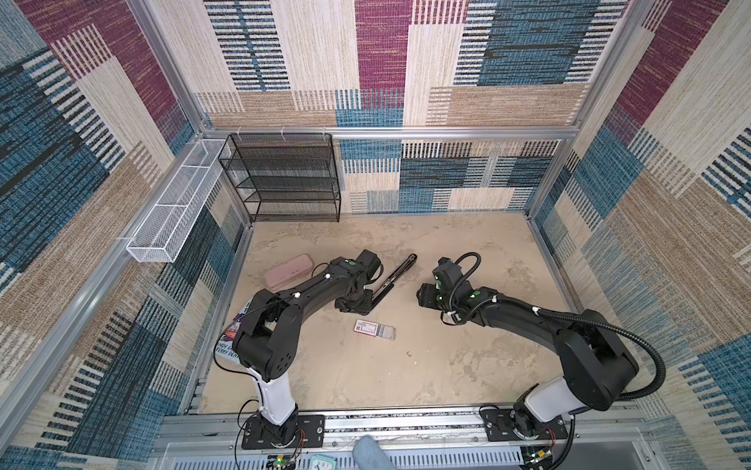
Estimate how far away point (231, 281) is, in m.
1.078
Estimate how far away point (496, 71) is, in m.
0.855
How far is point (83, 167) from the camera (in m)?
0.571
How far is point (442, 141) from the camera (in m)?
1.038
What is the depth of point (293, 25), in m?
0.746
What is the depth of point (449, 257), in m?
0.858
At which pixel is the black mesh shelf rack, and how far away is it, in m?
(279, 177), 1.125 m
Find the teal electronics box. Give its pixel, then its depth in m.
(321, 461), 0.686 m
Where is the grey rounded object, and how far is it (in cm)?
(368, 454), 68.8 cm
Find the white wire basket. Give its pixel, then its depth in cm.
(162, 234), 71.8 cm
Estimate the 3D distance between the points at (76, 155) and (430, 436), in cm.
96.8
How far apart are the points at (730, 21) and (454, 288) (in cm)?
72.8
